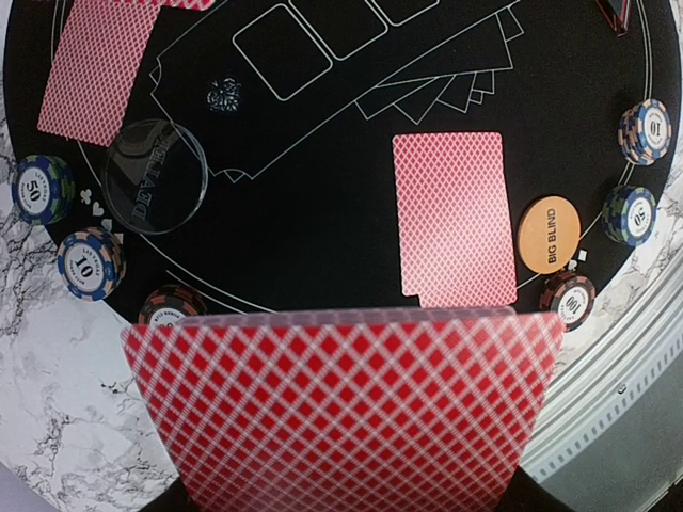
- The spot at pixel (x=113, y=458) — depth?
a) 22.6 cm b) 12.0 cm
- a
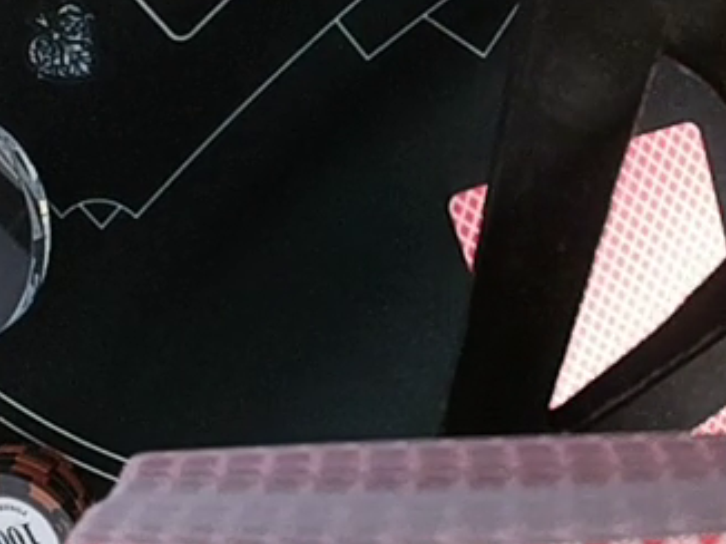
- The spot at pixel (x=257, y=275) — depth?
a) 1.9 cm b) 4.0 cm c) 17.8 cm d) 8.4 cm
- c
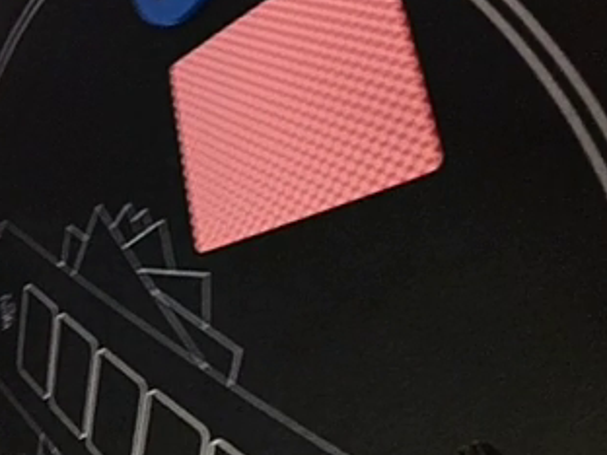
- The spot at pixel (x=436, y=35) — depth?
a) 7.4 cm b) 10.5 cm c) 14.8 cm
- c
